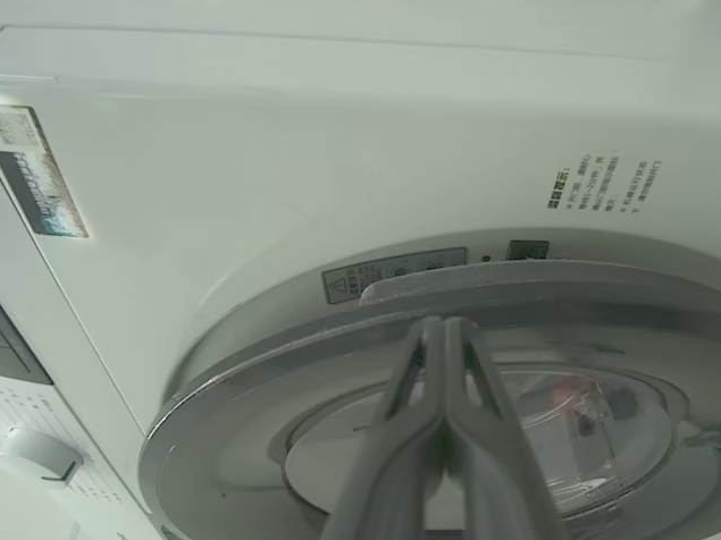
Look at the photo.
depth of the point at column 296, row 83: 212 mm
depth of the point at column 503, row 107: 211 mm
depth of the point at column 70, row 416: 371 mm
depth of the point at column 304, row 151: 227 mm
